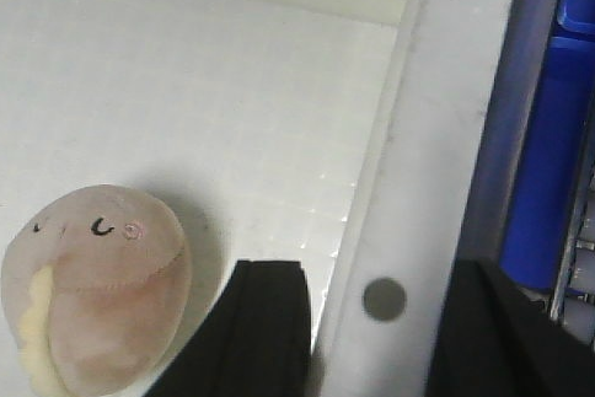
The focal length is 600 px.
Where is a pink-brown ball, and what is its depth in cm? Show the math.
Pixel: (97, 289)
Edge pixels: (65, 195), (135, 383)
Span in the image = sqrt((135 - 65)^2 + (383 - 195)^2) = 201 px
Physical span ≈ 8.8 cm
Depth = focal length * physical span / span in the image = 600 * 8.8 / 201 = 26.3 cm
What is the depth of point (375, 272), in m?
0.10
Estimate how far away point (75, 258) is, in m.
0.25
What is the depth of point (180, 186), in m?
0.34
